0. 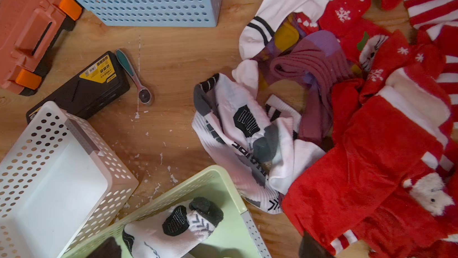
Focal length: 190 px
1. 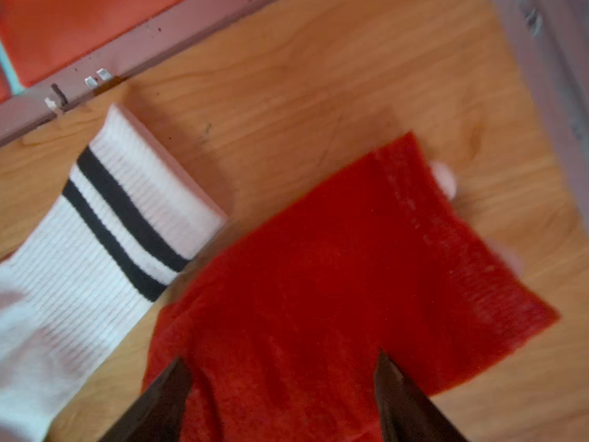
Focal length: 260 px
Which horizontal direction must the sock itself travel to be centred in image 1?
Right.
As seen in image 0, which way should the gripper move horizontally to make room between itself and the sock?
Right.
